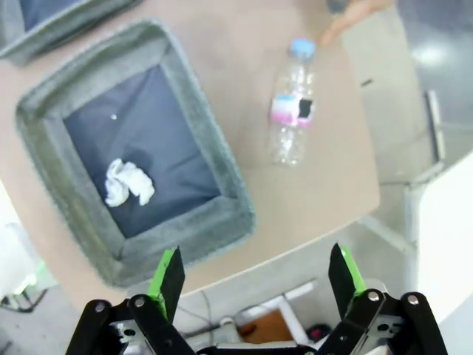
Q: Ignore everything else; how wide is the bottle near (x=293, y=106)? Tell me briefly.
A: I'd put it at 54 millimeters.
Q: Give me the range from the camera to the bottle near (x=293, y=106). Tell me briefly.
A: Maybe 327 millimeters.
